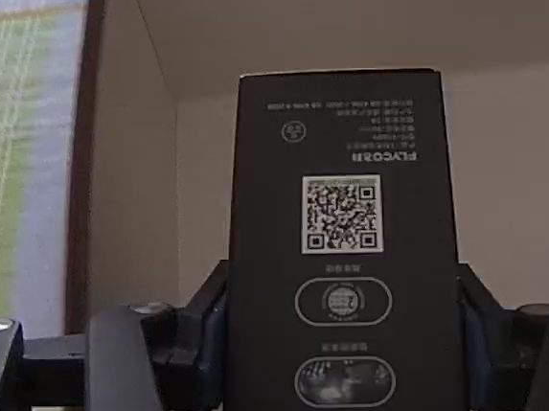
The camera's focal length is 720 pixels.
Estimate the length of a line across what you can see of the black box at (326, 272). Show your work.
Real size ≈ 3.9 cm
Opposite edges: (229, 276), (455, 269)
Apparent size = √((455 − 229)² + (276 − 269)²) = 226 px
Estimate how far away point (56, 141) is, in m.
0.30
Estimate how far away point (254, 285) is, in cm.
12.0
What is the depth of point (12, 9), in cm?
34.6
